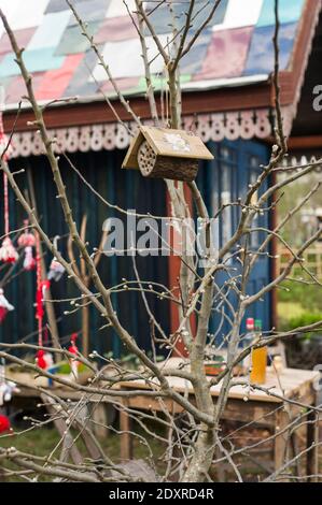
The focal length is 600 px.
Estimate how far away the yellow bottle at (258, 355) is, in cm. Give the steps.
Edges: (258, 331), (254, 384)
Physical size: about 31.6 cm
Apparent size = sqrt((258 - 254)^2 + (384 - 331)^2) = 53 px
Depth = focal length * physical size / apparent size = 600 * 31.6 / 53 = 357.7 cm
